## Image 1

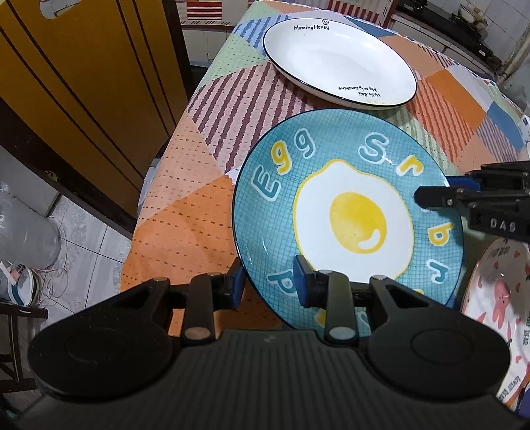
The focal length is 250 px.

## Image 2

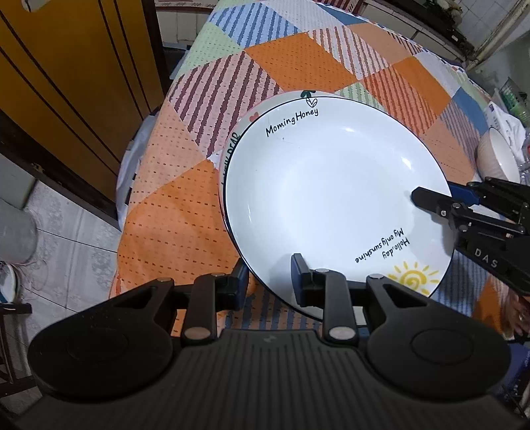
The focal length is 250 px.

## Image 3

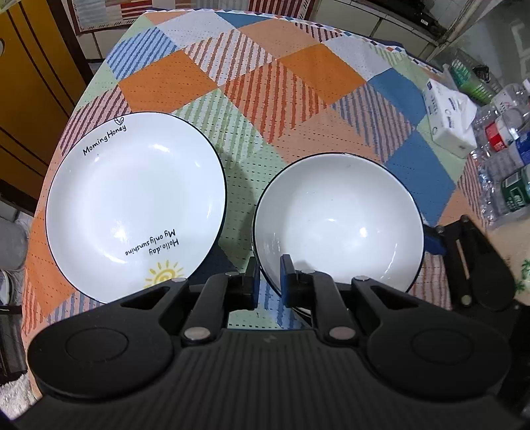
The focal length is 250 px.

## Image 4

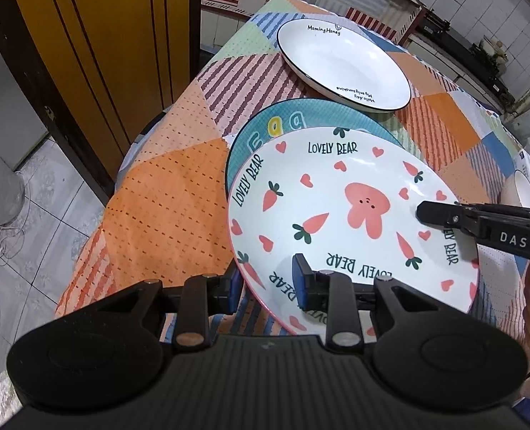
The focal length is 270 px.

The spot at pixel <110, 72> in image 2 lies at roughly 332 millimeters from the camera.
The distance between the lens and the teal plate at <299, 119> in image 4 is 243 millimeters.
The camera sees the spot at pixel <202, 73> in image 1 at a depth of 1286 millimeters.
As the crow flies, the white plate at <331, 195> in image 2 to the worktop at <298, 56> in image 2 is 222 millimeters.
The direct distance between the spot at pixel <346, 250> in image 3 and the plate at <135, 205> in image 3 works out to 205 millimeters.
